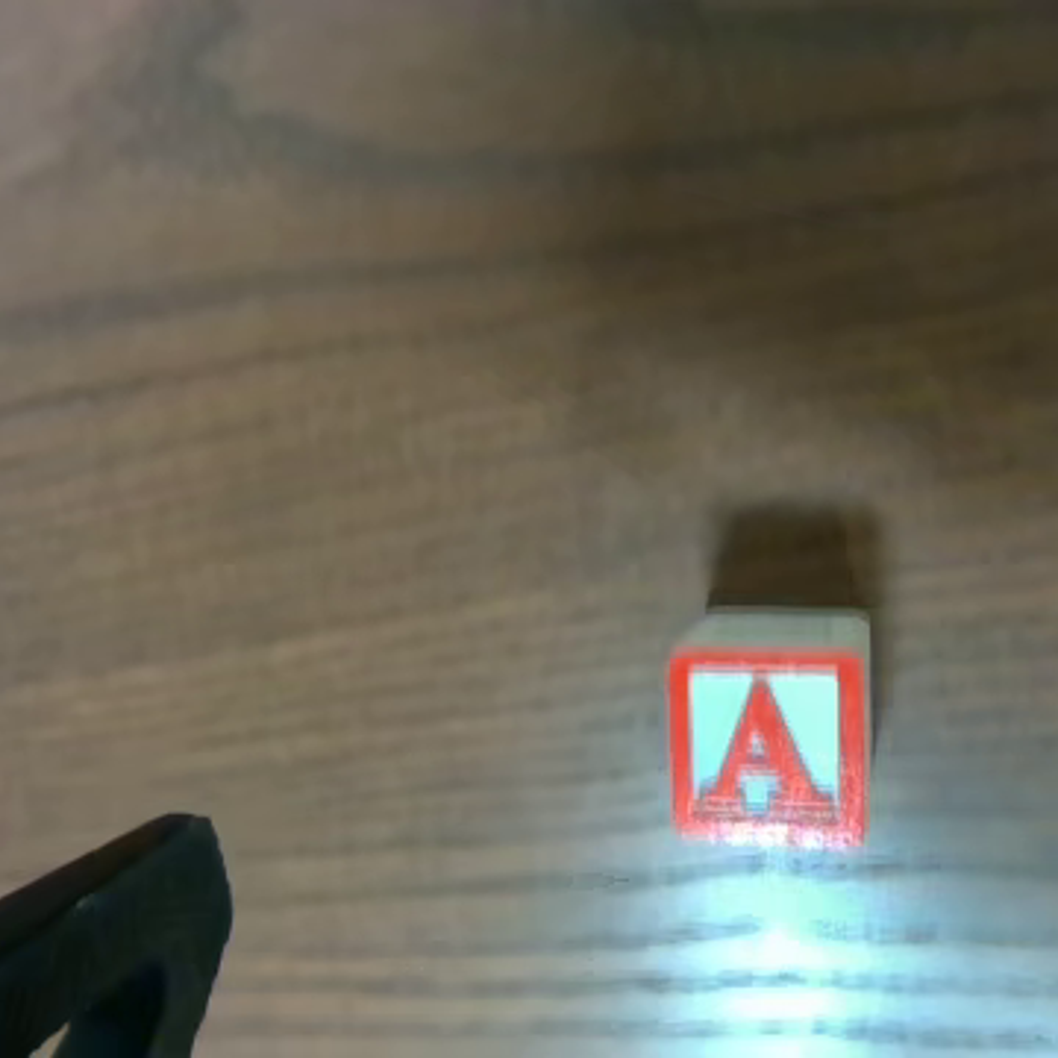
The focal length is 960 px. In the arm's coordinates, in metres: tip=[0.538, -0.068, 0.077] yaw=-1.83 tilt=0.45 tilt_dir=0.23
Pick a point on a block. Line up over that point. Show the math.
Block: pixel (774, 747)
Where the gripper would land: (731, 731)
Error right in the image ≈ 0.007 m
Error up in the image ≈ -0.001 m
Image right, in the arm's axes = (cos(yaw), sin(yaw)) = (cos(-1.83), sin(-1.83)) = (-0.256, -0.967)
Image up, in the arm's axes = (-sin(yaw), cos(yaw)) = (0.967, -0.256)
Move = error right × image right + error up × image up = 0.007 × (-0.256, -0.967) + (-0.001) × (0.967, -0.256) = (-0.003, -0.007) m
New position = tip + move = (0.538, -0.068) + (-0.003, -0.007) = (0.535, -0.075) m
Length of the move = √((-0.003)² + (-0.007)²) = 0.008 m
Lined up already (within 0.02 m)? 0.008 < 0.02, so yes
